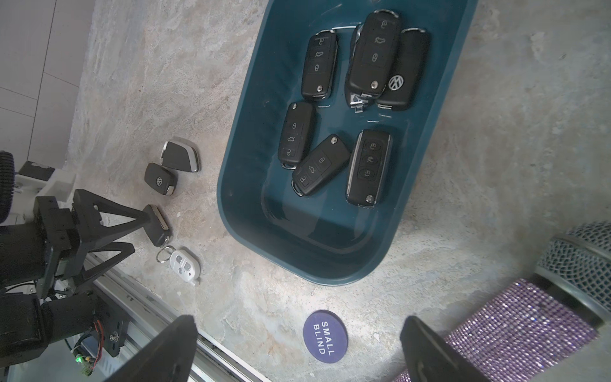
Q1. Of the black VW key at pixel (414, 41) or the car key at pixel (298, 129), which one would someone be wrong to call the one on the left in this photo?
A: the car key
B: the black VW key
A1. B: the black VW key

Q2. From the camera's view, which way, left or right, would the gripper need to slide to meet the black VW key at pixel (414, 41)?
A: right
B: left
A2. A: right

